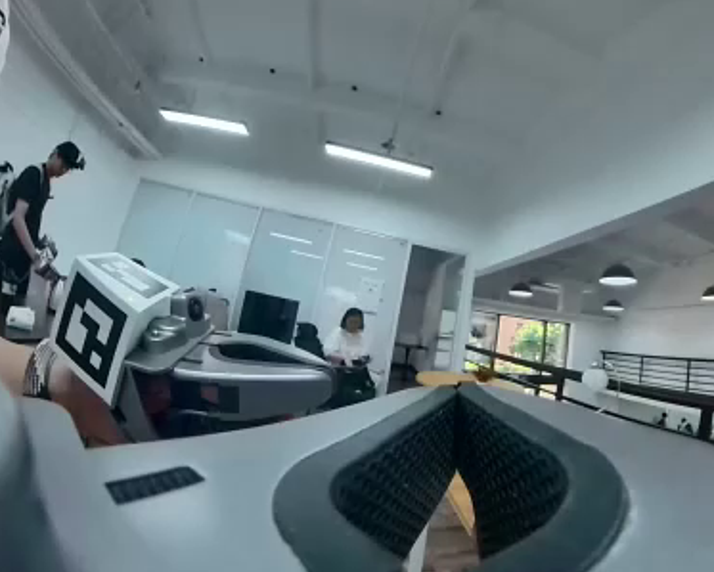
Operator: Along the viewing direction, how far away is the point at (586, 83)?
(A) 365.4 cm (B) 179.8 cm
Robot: B
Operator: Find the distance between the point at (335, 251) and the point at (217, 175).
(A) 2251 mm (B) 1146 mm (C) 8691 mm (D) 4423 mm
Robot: A
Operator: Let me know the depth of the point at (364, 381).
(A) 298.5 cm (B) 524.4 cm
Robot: A
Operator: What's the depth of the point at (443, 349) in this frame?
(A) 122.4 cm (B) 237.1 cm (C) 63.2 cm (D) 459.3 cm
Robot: D
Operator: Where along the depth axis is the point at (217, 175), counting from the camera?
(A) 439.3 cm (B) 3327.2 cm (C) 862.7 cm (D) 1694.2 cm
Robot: A
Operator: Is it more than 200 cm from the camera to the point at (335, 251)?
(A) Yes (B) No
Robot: A
